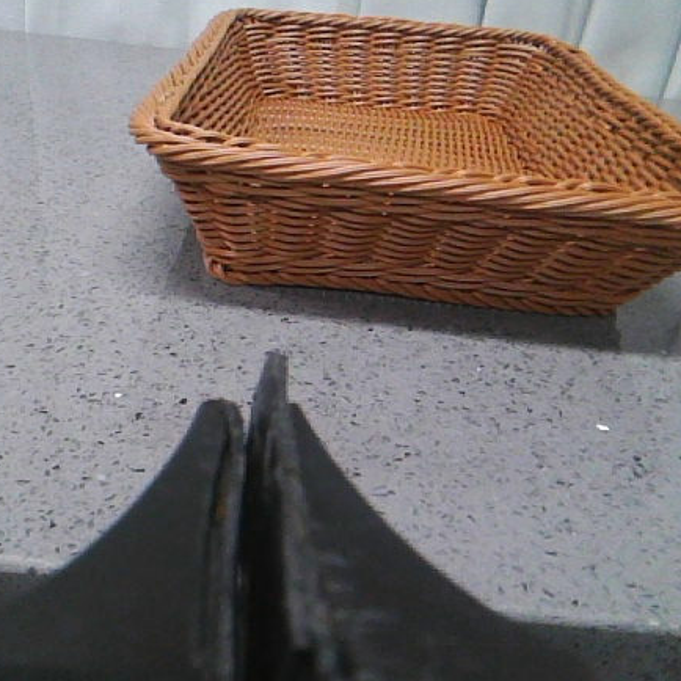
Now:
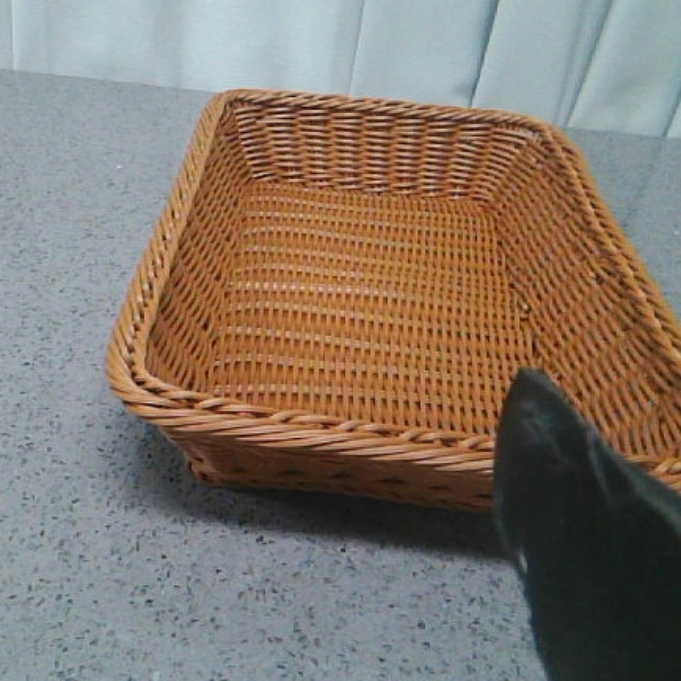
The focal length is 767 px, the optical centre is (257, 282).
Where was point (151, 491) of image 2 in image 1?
[171, 285]
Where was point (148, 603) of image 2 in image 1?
[172, 355]
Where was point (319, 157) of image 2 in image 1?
[328, 75]
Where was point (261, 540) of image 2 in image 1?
[285, 320]
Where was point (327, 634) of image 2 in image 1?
[358, 382]
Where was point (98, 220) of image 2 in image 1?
[110, 121]
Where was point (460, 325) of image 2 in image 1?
hidden
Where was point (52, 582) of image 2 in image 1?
[72, 337]
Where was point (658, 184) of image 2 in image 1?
hidden
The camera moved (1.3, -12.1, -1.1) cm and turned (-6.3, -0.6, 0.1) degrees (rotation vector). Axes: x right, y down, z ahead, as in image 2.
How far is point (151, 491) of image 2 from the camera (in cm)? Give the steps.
Match in image 1: (171, 285)
Lens distortion: small
Corrected for the turn = (171, 285) rotated by (6.3, 0.6, -0.1) degrees = (179, 201)
Shift in y = 201 - 491 = -290 px
Pixels from centre = 201 - 282 = -81 px
Depth = (focal length * move down - pixels from centre * move ahead) / shift = (767 * (-12.1) - (-81) * (-1.1)) / (-290) = (-9280.7 - 89.1) / (-290) = -9369.8 / (-290) = 32.3 cm
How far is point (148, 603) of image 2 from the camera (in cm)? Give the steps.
Match in image 1: (172, 355)
Lens distortion: small
Corrected for the turn = (172, 355) rotated by (6.3, 0.6, -0.1) degrees = (181, 271)
Shift in y = 271 - 603 = -332 px
Pixels from centre = 271 - 282 = -11 px
Depth = (focal length * move down - pixels from centre * move ahead) / shift = (767 * (-12.1) - (-11) * (-1.1)) / (-332) = (-9280.7 - 12.1) / (-332) = -9292.8 / (-332) = 28.0 cm
